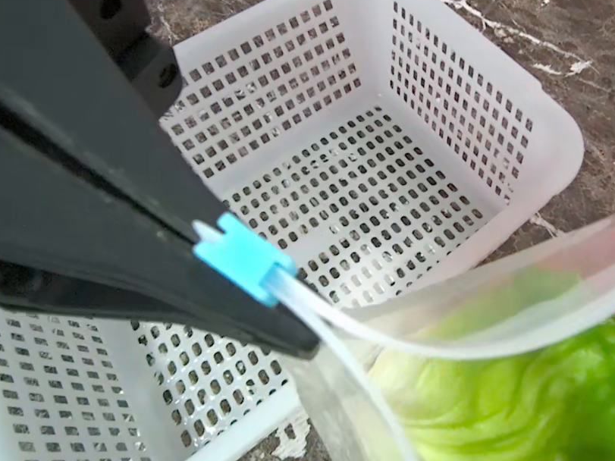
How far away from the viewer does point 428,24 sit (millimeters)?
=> 373 millimeters or so.
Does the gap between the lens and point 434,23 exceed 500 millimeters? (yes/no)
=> No.
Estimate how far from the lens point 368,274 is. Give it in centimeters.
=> I'd say 39.5 centimeters.
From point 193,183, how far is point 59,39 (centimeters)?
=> It comes to 3.0 centimeters.
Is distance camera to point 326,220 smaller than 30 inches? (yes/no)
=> Yes.
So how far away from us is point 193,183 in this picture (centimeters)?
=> Looks like 10.2 centimeters.
